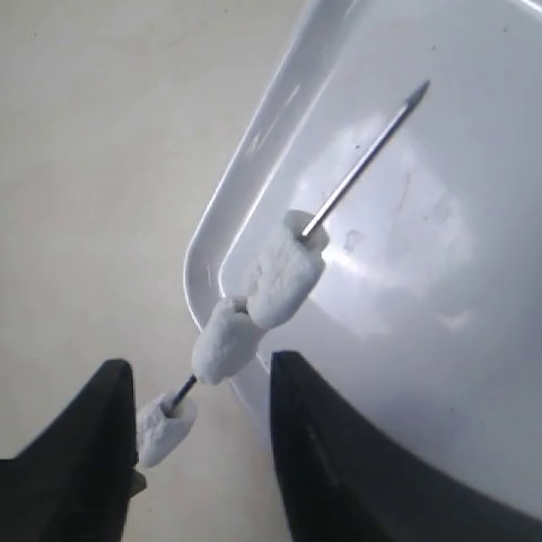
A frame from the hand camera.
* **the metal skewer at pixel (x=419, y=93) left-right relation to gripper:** right
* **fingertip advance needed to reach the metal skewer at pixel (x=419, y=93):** 8 cm
